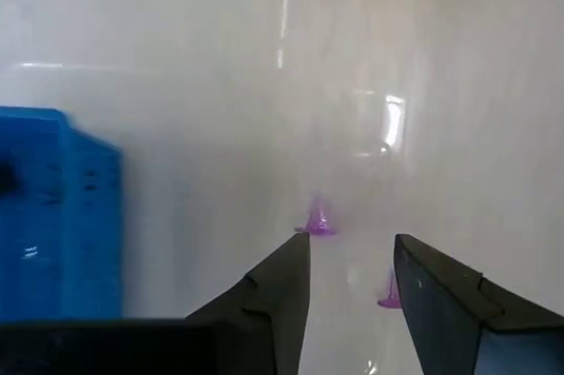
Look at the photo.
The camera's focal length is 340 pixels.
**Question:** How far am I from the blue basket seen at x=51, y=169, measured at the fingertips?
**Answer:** 0.184 m

